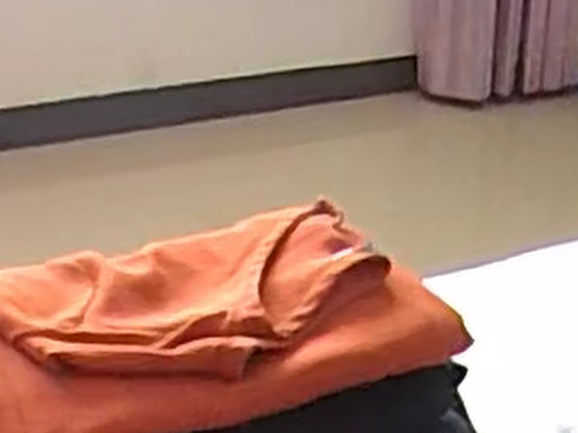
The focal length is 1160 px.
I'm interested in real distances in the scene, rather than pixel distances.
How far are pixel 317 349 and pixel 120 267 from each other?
126 millimetres

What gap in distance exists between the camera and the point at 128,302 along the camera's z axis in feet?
1.954

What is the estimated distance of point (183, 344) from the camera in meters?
0.554

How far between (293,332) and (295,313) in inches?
0.66

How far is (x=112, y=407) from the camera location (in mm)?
518

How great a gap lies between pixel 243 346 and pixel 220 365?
0.015 m

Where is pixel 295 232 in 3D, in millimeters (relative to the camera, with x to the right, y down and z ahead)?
(4, 10, 666)

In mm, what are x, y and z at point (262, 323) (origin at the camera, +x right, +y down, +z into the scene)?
(-13, 53, 570)

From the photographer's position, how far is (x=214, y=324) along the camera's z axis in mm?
570

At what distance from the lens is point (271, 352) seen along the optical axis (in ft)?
1.845

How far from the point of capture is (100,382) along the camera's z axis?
529 mm

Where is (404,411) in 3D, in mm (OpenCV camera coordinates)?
(60, 102, 594)

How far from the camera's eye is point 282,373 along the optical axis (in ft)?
1.838

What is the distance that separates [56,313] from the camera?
1.894 ft

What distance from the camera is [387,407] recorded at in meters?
0.590
